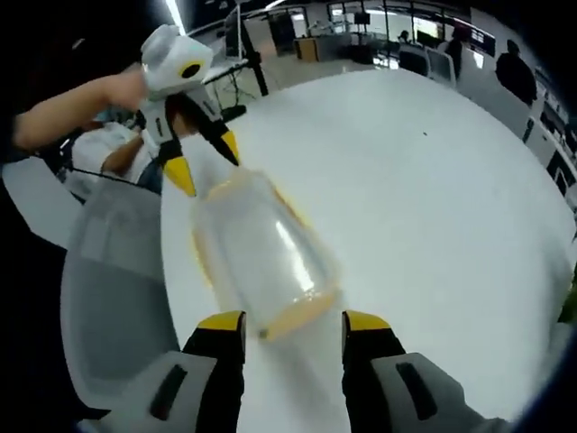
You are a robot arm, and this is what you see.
Depth reading at the spot at pixel [404, 155]?

The range from the camera to the spot at pixel [404, 155] is 29.6 cm.

which of the spot at pixel [269, 237] and the spot at pixel [274, 294] does the camera see from farther away

Seen from the camera, of the spot at pixel [269, 237] and the spot at pixel [274, 294] the further one is the spot at pixel [269, 237].

What's the camera depth reading for the spot at pixel [315, 112]?

In camera coordinates, the spot at pixel [315, 112] has a depth of 43.0 cm.

Could you estimate how far the spot at pixel [313, 248] is from the camera?

Along the camera's viewing axis, the spot at pixel [313, 248] is 24.2 cm out.

What is the range offset of the spot at pixel [274, 65] behind the spot at pixel [396, 83]?

The offset in depth of the spot at pixel [274, 65] relative to the spot at pixel [396, 83] is 342.9 cm.

Straight-line distance, the spot at pixel [315, 112] to the spot at pixel [269, 237]?

The segment joining the spot at pixel [315, 112] and the spot at pixel [269, 237] has a length of 35.9 cm.

